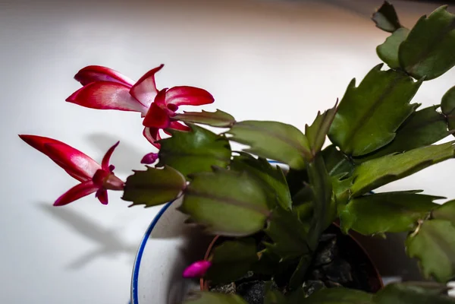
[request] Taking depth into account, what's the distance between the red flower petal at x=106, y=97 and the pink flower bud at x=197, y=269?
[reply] The 3D distance between the red flower petal at x=106, y=97 and the pink flower bud at x=197, y=269 comes to 8.7 centimeters.
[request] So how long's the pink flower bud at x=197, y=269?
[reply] The longest measurement of the pink flower bud at x=197, y=269 is around 1.2 centimeters.
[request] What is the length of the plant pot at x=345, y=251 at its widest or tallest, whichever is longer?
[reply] The longest visible dimension of the plant pot at x=345, y=251 is 8.7 centimeters.
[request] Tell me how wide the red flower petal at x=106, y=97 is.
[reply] Measured across, the red flower petal at x=106, y=97 comes to 1.2 centimeters.
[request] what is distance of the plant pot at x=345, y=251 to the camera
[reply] The depth of the plant pot at x=345, y=251 is 33.8 centimeters.
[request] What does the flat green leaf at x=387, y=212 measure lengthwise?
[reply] End to end, the flat green leaf at x=387, y=212 spans about 4.7 centimeters.
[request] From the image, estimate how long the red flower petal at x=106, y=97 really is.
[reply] Physically, the red flower petal at x=106, y=97 is about 3.4 centimeters in length.
